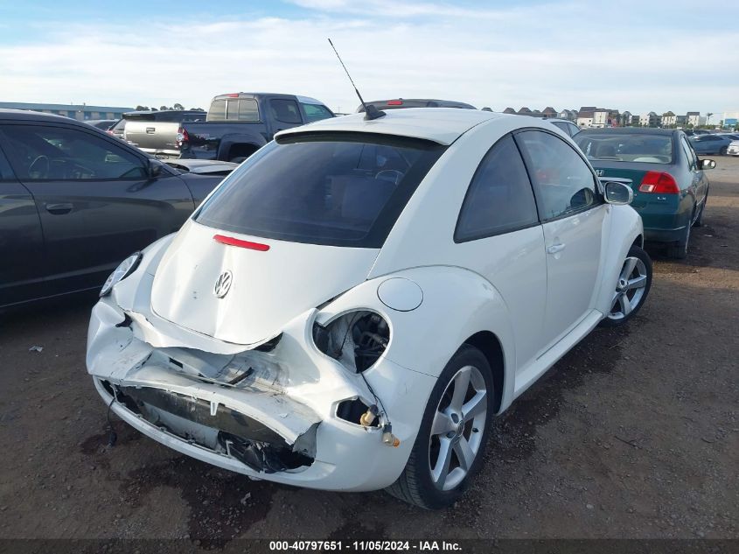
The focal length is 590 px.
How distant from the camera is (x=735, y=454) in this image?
10.3 feet

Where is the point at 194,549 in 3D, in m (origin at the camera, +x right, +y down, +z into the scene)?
(-0.71, 1.10, 2.37)

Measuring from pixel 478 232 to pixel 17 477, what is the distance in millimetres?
2474

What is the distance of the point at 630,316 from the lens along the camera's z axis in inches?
194

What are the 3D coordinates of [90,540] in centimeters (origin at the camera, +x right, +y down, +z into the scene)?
(-114, 108, 240)

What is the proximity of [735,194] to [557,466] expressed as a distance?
14.3 metres

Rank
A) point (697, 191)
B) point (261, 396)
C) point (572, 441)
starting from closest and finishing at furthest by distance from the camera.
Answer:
point (261, 396)
point (572, 441)
point (697, 191)

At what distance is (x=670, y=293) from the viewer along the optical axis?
5.87m

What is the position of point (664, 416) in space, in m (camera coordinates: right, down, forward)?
(1.76, 0.83, 3.50)

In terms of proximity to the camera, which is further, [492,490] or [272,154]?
[272,154]

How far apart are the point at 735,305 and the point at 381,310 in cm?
474

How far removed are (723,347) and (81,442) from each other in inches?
177

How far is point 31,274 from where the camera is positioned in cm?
430

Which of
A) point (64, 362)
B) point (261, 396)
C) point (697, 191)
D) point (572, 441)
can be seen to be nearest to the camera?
point (261, 396)

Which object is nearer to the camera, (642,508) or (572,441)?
(642,508)

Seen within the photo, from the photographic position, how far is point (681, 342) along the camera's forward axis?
460 centimetres

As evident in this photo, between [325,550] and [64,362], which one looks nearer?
[325,550]

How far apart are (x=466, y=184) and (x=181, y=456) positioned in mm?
1958

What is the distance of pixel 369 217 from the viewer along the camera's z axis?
2598 mm

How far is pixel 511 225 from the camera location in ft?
9.78

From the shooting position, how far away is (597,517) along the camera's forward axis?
262 cm

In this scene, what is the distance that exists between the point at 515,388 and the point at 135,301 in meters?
1.89

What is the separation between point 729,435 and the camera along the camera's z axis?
3309mm
